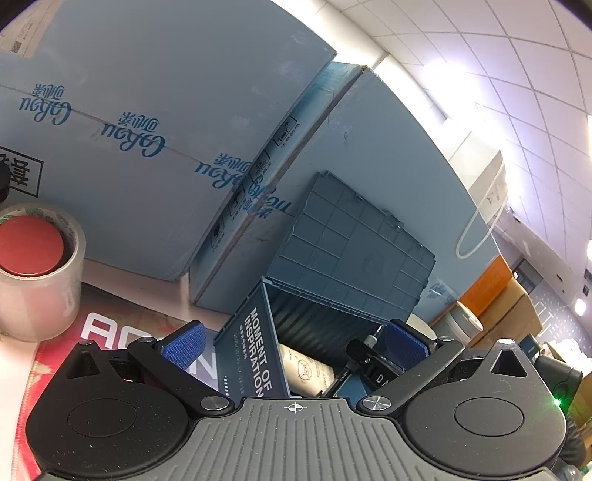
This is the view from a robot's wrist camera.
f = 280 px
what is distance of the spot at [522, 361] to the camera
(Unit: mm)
approximately 67 millimetres
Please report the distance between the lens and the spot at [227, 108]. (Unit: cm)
approximately 18.1 centimetres
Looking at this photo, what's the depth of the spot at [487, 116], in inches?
approximately 102.4 inches
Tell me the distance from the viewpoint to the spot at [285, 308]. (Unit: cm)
approximately 24.2 centimetres
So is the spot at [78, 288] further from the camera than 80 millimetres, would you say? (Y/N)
Y
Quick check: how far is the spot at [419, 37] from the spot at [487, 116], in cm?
approximately 135.1 centimetres
